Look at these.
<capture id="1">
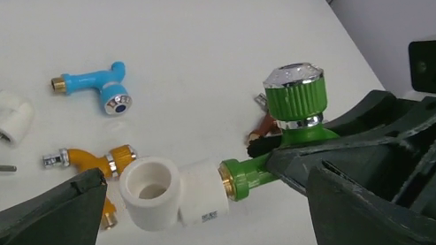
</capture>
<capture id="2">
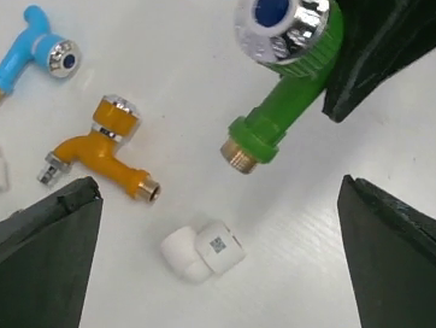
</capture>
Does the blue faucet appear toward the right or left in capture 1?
left
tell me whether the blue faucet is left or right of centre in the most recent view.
left
